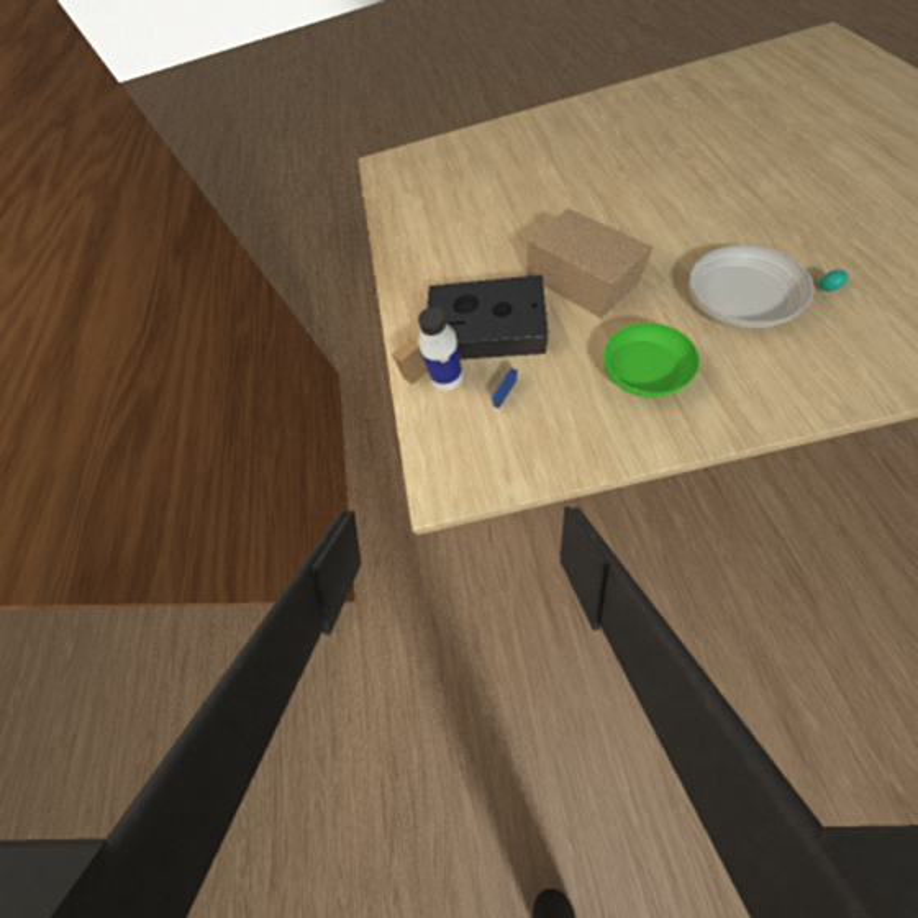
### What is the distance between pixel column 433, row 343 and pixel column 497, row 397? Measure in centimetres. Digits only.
10.3

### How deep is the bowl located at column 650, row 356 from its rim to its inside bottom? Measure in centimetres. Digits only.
2.1

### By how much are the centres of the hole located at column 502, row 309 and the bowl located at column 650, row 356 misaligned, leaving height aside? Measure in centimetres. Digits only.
20.1

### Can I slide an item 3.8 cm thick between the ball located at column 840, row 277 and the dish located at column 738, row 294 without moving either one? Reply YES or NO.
NO.

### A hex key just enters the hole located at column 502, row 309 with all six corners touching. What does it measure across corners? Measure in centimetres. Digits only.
2.9

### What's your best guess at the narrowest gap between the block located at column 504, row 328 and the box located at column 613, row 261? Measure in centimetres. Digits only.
1.6

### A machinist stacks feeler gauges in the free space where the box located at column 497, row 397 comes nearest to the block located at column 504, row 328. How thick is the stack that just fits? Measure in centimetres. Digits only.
3.7

